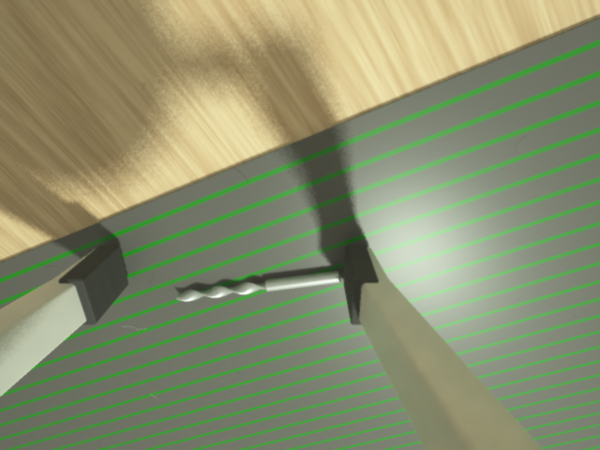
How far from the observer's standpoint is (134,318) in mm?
144

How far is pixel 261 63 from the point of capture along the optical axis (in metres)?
0.104

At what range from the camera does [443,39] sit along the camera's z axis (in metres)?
0.101

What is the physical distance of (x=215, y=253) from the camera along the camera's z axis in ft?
0.429

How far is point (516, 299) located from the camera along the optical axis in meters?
0.137

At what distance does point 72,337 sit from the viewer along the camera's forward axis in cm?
15.0

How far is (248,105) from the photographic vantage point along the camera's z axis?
0.110 m

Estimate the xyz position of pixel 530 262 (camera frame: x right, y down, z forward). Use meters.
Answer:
(0.088, 0.014, 0.130)

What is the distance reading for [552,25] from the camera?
99 millimetres

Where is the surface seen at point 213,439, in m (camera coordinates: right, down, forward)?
(-0.045, 0.111, 0.176)

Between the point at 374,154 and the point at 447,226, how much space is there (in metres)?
0.039

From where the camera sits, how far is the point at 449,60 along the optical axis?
103 mm

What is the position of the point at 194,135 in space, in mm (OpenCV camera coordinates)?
(-35, -30, 114)
